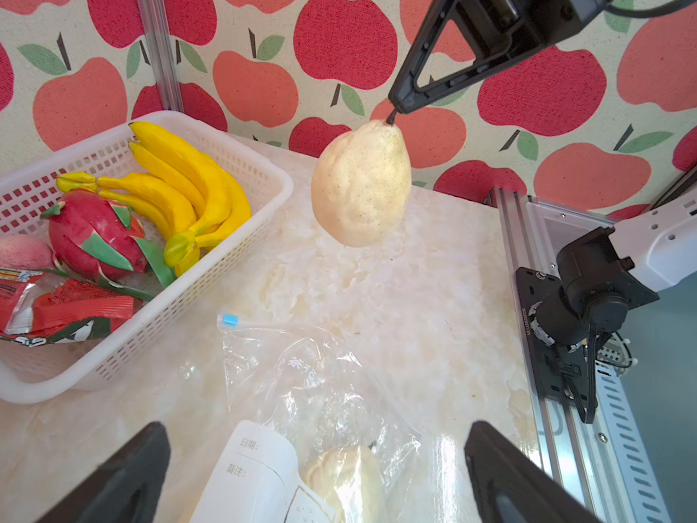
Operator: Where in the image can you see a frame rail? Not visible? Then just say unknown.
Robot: x=513, y=234
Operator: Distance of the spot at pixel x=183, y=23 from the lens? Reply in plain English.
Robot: The depth is 58.0 cm.
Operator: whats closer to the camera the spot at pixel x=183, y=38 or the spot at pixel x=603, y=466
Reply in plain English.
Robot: The spot at pixel x=603, y=466 is nearer.
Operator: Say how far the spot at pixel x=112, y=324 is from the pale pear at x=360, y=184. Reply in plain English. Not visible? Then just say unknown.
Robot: Best guess: 23.8 cm.
